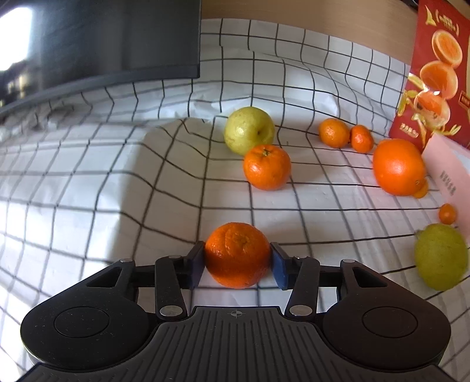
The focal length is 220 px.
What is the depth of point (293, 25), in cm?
27.8
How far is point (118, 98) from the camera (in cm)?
30.2
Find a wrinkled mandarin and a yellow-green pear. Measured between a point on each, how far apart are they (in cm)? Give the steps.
Wrinkled mandarin: pixel (238, 256), depth ≈ 12.3 cm
Yellow-green pear: pixel (250, 134), depth ≈ 22.6 cm
Difference across the image ≈ 10.0 cm
Depth difference = 22.6 − 12.3 = 10.3 cm
Distance = √(difference across the image² + depth difference²) = √(10.0² + 10.3²) = 14.4 cm
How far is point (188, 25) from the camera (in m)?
0.18
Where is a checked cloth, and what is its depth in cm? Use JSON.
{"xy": [88, 182], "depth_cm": 16.1}
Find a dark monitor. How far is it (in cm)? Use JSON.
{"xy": [117, 38], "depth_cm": 18.2}
